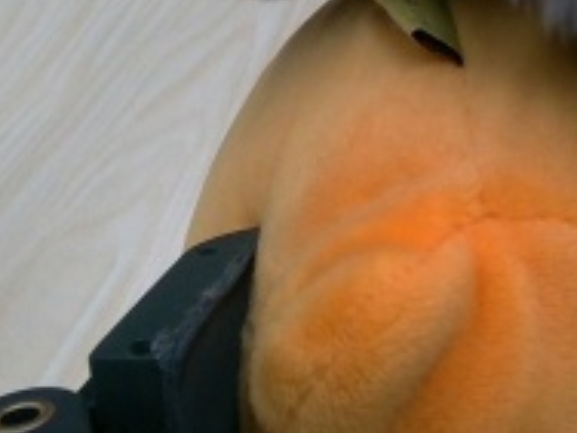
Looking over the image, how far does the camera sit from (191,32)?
30.8 cm

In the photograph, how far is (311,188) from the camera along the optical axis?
0.087 m

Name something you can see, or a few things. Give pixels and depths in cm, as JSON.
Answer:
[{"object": "orange plush toy", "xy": [486, 366], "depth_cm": 6.7}]

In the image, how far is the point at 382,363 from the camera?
68 mm

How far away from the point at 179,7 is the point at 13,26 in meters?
0.076

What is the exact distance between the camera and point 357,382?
2.71 inches

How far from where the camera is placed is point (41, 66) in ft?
1.027

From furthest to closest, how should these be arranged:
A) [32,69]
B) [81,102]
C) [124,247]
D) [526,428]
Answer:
1. [32,69]
2. [81,102]
3. [124,247]
4. [526,428]

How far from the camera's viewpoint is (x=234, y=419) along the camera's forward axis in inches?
3.29

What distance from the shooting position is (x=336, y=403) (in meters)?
0.070

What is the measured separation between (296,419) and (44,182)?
0.214 metres

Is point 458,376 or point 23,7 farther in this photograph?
point 23,7

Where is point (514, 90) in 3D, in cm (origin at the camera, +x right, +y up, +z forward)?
(2.7, 1.5, 7.6)

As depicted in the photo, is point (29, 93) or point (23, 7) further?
point (23, 7)

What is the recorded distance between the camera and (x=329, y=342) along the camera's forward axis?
0.231 feet

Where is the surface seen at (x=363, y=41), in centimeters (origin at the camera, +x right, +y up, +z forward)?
(1.0, 2.3, 8.9)

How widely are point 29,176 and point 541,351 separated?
23.6 cm

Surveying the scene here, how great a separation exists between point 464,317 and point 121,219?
192 millimetres
